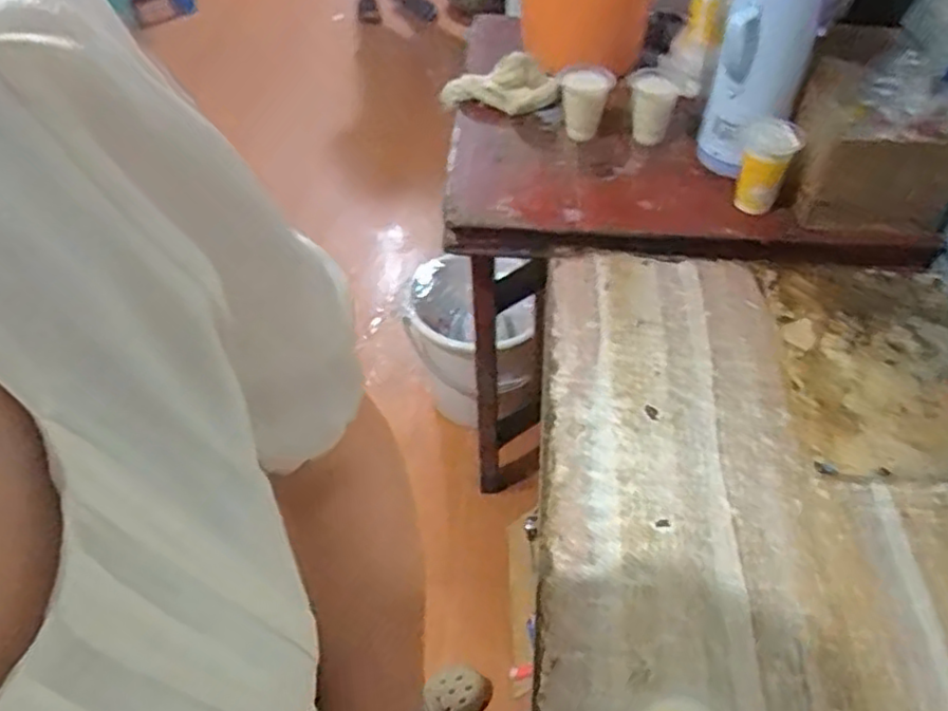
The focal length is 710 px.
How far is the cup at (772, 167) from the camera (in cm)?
104.1
